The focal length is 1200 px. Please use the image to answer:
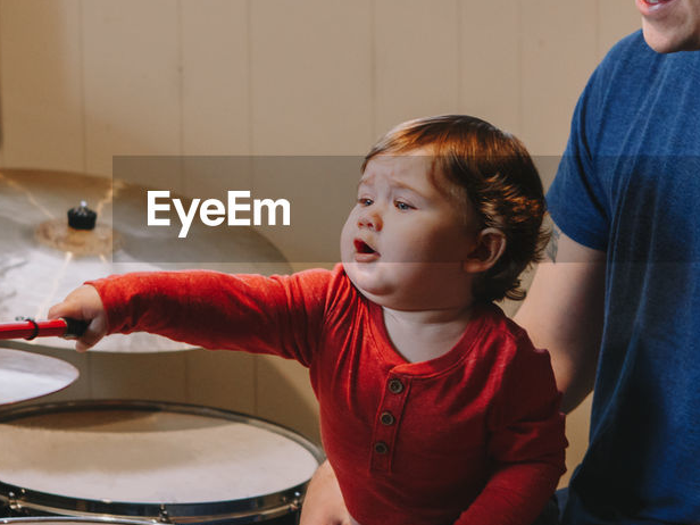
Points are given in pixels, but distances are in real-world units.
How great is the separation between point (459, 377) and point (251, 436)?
0.55 metres

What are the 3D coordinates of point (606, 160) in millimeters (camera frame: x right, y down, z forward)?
(245, -98, 1149)

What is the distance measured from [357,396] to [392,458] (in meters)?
0.06

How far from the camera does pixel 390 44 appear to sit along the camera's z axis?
182 centimetres

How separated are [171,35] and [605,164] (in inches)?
33.4

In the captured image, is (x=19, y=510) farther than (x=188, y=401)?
No

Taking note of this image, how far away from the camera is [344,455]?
3.58ft

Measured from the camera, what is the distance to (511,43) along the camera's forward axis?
1.84 metres

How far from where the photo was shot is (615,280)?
3.70 ft

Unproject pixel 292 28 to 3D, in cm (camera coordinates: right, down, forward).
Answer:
(-9, -35, 180)

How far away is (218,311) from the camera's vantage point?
3.38ft

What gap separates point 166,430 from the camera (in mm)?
1531

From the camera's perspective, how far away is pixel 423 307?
1057 mm

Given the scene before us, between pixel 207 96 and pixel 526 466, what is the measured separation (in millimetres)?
944

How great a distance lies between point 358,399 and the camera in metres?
1.07

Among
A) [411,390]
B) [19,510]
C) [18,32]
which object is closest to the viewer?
[411,390]

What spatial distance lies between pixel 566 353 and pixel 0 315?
25.3 inches

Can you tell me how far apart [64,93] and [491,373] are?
98 cm

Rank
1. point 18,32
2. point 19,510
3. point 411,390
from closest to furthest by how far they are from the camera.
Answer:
point 411,390, point 19,510, point 18,32

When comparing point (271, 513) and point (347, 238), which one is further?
point (271, 513)

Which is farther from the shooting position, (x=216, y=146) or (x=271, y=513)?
(x=216, y=146)

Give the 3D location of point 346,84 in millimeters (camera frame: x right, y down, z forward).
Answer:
(-6, -272, 1824)

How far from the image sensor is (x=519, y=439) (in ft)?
3.44
